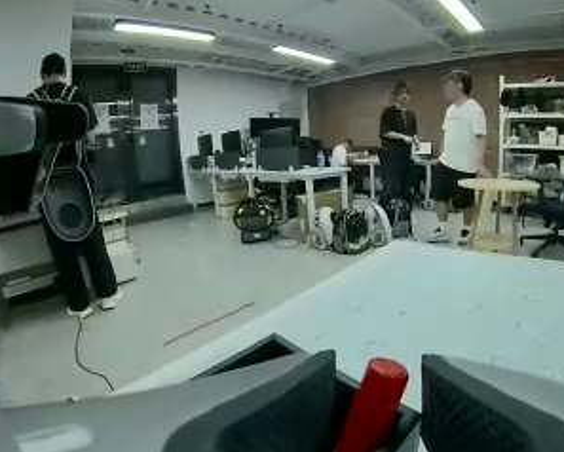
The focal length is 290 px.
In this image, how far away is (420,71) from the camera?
13.177 feet

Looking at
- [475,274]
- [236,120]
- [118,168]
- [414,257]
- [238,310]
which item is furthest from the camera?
[236,120]

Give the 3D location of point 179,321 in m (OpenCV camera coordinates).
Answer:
(-0.689, 0.618, 1.905)

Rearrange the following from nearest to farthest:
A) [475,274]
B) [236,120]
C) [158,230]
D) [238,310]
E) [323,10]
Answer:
[475,274] < [238,310] < [323,10] < [158,230] < [236,120]

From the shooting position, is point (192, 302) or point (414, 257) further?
point (192, 302)

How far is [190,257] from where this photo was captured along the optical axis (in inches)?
120.51

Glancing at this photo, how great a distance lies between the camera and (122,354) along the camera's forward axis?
1620 mm

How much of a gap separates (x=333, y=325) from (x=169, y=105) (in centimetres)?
565.5

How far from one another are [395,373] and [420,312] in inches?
11.39

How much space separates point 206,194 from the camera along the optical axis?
5707 millimetres

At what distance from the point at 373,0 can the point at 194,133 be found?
3806mm

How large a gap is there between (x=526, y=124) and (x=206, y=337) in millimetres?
4320

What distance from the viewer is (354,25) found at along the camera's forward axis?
3588mm

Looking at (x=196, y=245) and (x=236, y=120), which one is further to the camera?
(x=236, y=120)

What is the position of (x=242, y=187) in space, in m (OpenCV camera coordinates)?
(-0.640, -0.611, 4.673)

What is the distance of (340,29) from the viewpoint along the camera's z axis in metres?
3.780

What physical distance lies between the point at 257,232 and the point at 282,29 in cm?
308.3

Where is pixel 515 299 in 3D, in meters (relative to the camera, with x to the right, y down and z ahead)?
(0.315, 0.109, 0.303)

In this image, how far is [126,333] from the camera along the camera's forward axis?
5.998 ft

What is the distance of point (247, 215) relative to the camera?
327.7cm

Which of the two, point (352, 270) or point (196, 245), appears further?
point (196, 245)

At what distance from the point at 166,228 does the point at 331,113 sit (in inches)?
147.27

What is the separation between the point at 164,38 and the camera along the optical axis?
400.0cm
